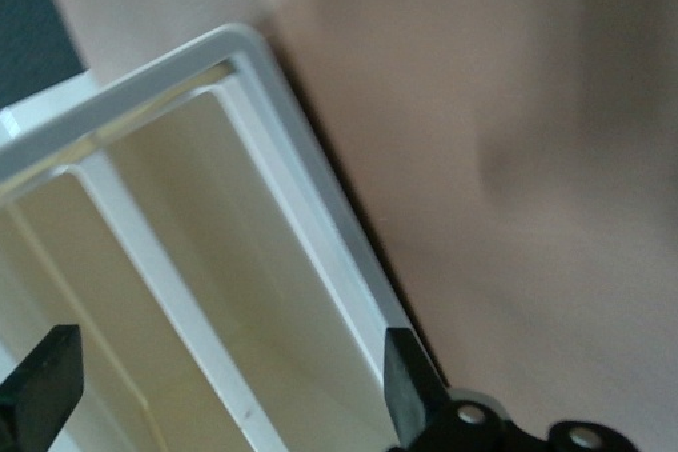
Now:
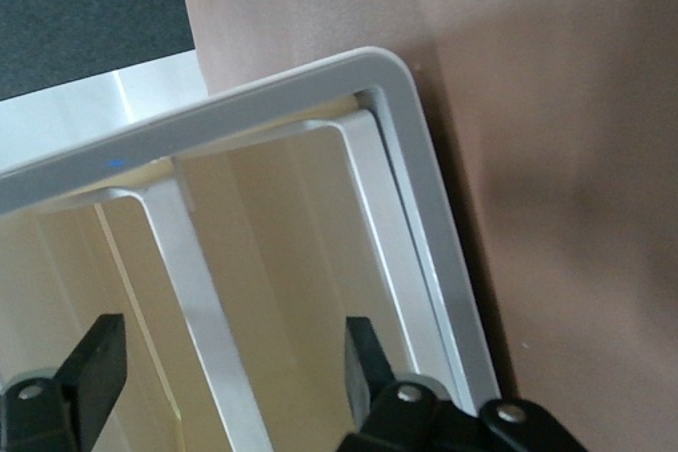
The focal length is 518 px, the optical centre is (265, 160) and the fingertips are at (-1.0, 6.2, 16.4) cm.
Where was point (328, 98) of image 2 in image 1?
[198, 71]
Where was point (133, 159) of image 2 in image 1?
[58, 141]
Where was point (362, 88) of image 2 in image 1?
[225, 58]
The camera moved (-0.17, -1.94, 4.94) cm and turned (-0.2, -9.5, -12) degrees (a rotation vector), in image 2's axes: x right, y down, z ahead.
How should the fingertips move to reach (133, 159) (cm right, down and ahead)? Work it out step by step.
Match in image 1: (58, 141)
Lens distortion: small
Corrected for the turn = (58, 141) rotated by (0.2, 9.5, 12) degrees = (160, 108)
Disparity in y = 108 - 159 = -51 px
Pixels from centre = 108 - 160 = -52 px
Depth = (focal length × move down - pixels from centre × move ahead) / disparity = (518 × (-1.94) - (-52) × 4.94) / (-51) = (-1004.92 - (-256.88)) / (-51) = -748.04 / (-51) = 14.7 cm
Right of the camera = (x - centre x) × depth / focal length = (133 - 265) × 14.7 / 518 = -3.7 cm
Down from the camera = (y - centre y) × depth / focal length = (159 - 160) × 14.7 / 518 = 0.0 cm
Offset = (right, down, depth) - fingertips = (-3.7, 0.0, 14.7) - (-1.0, 6.2, 16.4) = (-2.7, -6.2, -1.7) cm
Is that point where the fingertips would close? no
